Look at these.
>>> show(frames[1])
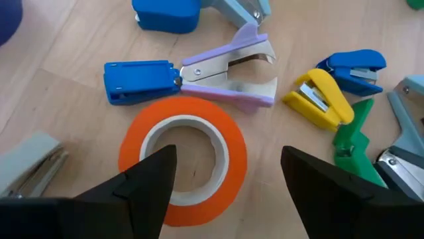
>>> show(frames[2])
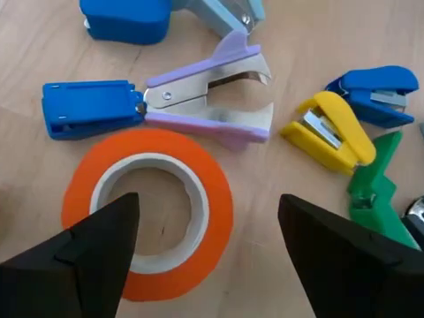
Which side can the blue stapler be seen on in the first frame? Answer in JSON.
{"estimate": "left"}
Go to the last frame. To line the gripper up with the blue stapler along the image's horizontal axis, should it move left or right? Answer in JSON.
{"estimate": "left"}
